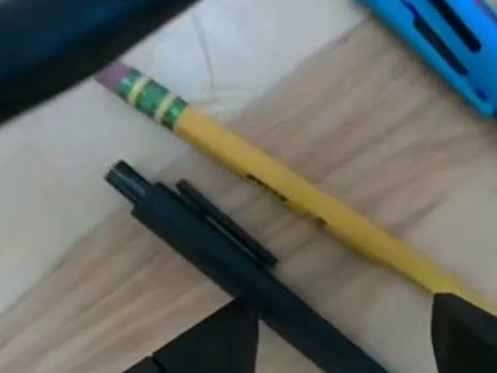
Q1. If I flick the blue pen near 453,29 sideways toward whichever left-or-right border of the image is closest, does it go right or left?
A1. right

Q2. Would cropping away the right half of this picture keep the yellow pencil near 122,78 in view?
A2. yes

Q3. An arrow drawn on the photo from the blue pen near 453,29 to the black pen near 183,218 points which way horizontally, right or left?
A3. left

Q4. From the camera's view, is it false that the yellow pencil near 122,78 is to the left of the gripper?
A4. no

Q5. A curtain is lowered over the photo from its top edge. Which of the black pen near 183,218 or the blue pen near 453,29 gets covered first?
A5. the blue pen

